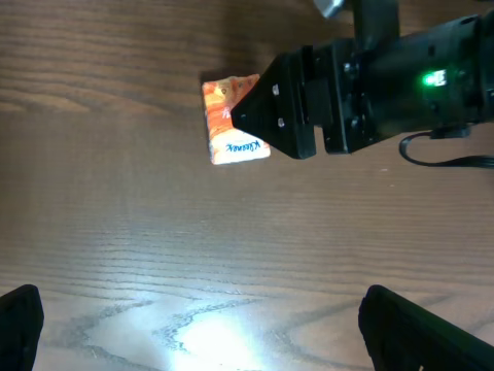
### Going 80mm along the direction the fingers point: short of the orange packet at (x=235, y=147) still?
yes

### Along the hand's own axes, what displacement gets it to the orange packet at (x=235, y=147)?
You'd move 1.2in right, 1.0in down and 8.1in forward.

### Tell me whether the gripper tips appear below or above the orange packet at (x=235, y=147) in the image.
The gripper tips appear below the orange packet at (x=235, y=147) in the image.

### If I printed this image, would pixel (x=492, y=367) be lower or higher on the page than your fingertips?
In the image, pixel (x=492, y=367) appears lower than the fingertips.

